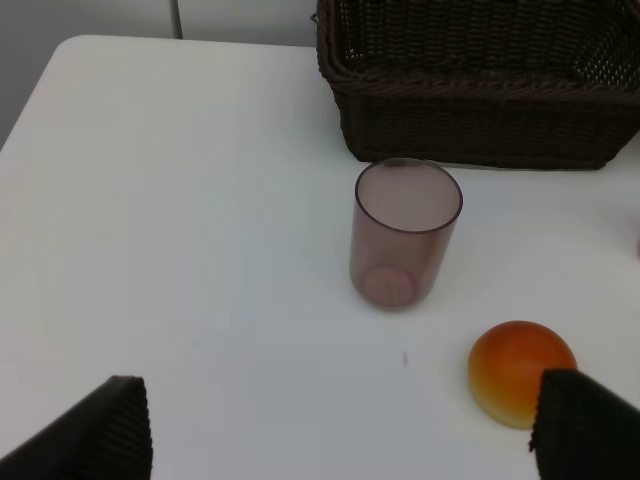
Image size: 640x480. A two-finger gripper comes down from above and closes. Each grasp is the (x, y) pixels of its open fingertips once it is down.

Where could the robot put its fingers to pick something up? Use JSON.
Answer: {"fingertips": [[338, 209], [467, 237]]}

